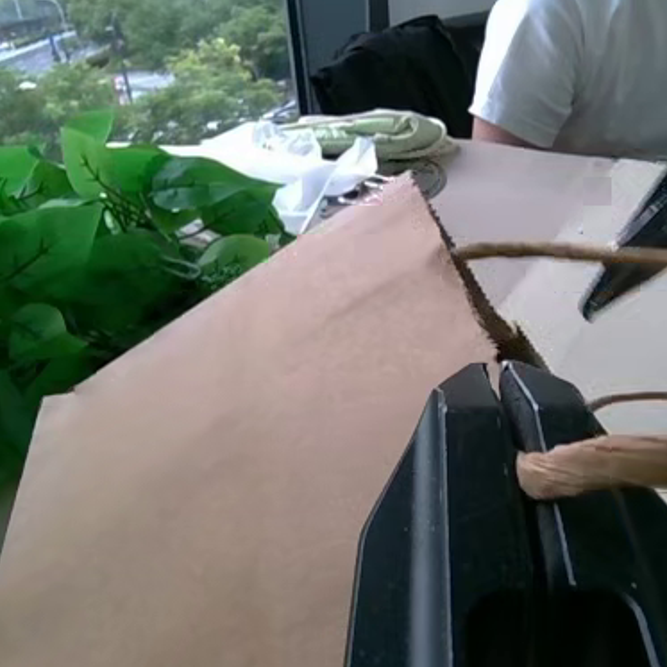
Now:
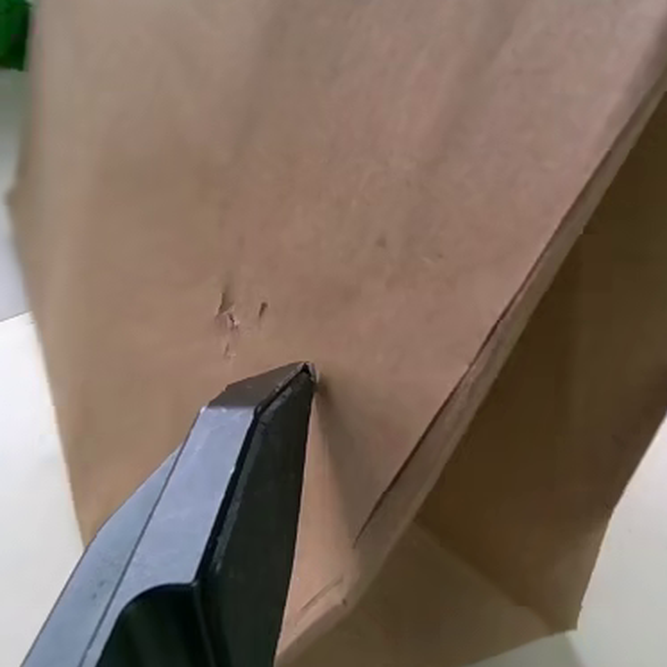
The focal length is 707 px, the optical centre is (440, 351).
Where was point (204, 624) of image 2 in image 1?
on the gripper
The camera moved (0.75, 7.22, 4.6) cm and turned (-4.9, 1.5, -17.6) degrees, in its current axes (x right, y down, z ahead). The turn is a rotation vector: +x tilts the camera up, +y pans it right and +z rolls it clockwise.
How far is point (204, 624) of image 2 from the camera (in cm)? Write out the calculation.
Match in image 1: it moves with the camera, so can't triangulate
Estimated depth: about 6.1 cm
